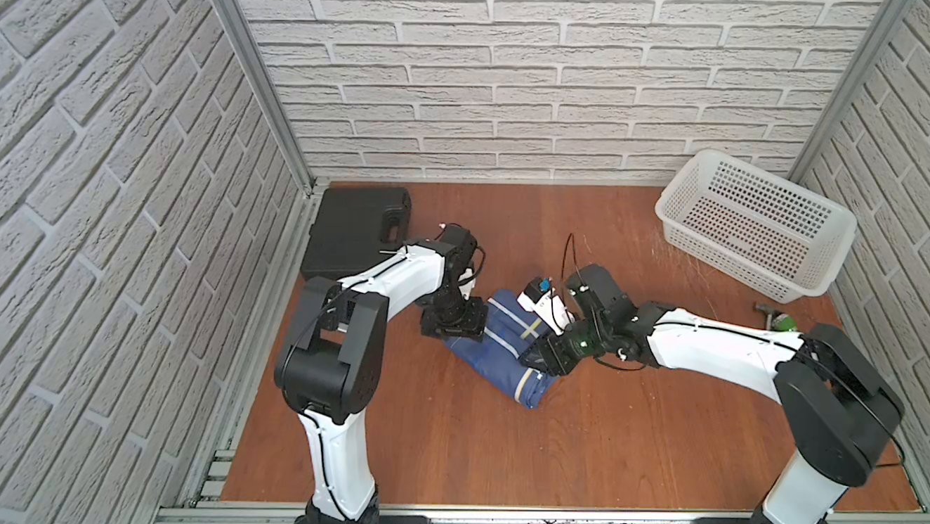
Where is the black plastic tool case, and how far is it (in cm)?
(351, 224), 107.1 cm
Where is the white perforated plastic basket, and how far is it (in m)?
(779, 239), 1.120 m
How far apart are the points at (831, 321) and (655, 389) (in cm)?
39.7
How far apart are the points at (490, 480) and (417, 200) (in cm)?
63.9
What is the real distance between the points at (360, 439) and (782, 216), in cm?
96.7
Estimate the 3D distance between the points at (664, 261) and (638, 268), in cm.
6.2
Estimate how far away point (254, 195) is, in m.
1.04
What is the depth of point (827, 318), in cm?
100.9
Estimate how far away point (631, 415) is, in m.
0.89
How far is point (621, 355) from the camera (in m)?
0.67
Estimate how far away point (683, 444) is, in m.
0.85
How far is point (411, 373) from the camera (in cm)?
93.3
